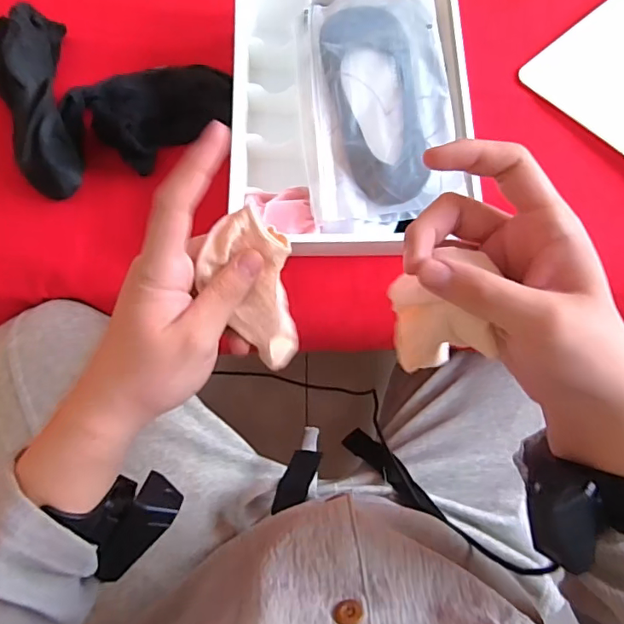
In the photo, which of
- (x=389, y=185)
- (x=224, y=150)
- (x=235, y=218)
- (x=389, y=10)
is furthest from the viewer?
(x=389, y=10)

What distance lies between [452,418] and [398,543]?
297 mm

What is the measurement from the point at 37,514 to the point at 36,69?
40.1cm

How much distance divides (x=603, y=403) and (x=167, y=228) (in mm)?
249

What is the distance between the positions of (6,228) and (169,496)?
309 millimetres

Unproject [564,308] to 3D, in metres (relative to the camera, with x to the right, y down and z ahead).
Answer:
(0.117, -0.002, 0.227)

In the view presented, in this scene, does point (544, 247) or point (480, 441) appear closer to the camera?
point (544, 247)

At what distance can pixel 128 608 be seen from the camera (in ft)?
1.462

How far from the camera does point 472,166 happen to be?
0.250 m

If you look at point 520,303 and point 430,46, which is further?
point 430,46

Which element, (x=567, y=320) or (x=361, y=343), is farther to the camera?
(x=361, y=343)

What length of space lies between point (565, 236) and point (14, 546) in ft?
1.070

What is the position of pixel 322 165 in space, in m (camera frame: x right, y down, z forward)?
(0.010, -0.129, 0.425)

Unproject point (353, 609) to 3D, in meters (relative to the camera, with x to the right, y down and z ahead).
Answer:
(0.024, 0.167, 0.294)

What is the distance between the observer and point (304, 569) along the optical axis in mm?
320

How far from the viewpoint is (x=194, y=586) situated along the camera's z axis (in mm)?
404

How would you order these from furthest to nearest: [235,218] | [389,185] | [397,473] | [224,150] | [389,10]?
[397,473], [389,10], [389,185], [235,218], [224,150]

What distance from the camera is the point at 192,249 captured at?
1.008ft

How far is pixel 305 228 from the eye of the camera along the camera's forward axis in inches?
16.75

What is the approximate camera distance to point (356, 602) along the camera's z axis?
0.298m

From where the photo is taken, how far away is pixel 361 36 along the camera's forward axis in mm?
444

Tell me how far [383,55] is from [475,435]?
1.395 ft

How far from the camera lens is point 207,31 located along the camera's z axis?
540 millimetres
